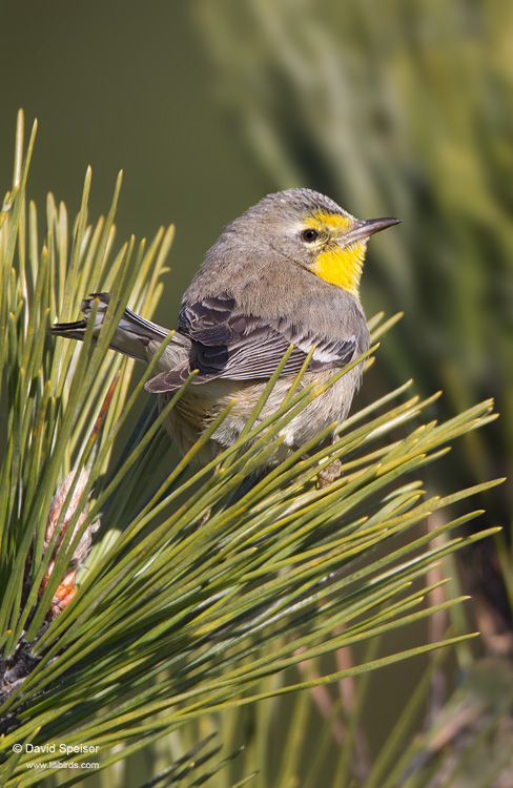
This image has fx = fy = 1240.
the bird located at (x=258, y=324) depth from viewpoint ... 0.258 meters
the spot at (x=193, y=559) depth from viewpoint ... 0.169 meters
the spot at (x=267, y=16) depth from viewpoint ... 0.217 meters
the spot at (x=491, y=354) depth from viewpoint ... 0.196 meters
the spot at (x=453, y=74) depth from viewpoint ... 0.205 meters
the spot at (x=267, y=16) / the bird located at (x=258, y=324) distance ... 0.066 meters
